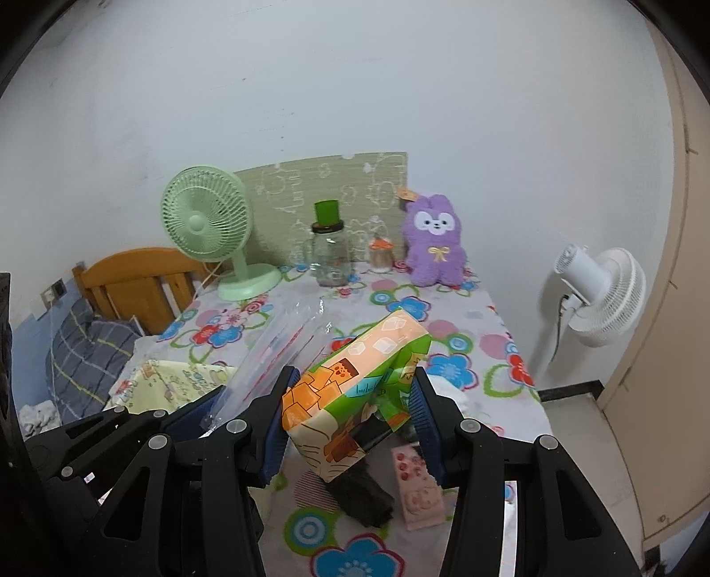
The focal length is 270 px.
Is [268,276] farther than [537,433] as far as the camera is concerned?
Yes

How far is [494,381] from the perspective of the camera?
0.343 m

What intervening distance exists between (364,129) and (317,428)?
2.148 ft

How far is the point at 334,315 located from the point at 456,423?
449 millimetres

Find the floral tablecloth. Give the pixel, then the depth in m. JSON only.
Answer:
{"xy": [453, 369], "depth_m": 0.376}

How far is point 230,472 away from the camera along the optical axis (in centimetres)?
5.7

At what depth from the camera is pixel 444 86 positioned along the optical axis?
0.468m

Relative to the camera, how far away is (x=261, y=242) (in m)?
0.734

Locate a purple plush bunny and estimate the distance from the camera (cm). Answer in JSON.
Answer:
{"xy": [437, 247], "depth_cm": 56.0}

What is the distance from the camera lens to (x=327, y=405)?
8.9cm

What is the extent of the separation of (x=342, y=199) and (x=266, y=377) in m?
0.600

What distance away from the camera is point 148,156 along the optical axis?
0.591 m

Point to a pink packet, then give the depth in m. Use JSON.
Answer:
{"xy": [417, 488], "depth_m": 0.219}

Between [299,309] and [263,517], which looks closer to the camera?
[299,309]

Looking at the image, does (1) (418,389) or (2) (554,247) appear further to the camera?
(2) (554,247)

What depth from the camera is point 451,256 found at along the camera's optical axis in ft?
1.832

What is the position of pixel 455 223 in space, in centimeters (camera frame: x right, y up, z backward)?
(23.6, 18.3, -57.5)

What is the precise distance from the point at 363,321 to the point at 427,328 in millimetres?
117

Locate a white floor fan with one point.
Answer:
(604, 293)

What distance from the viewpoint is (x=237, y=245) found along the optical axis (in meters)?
0.535

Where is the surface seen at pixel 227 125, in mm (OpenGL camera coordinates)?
(-332, 473, -556)
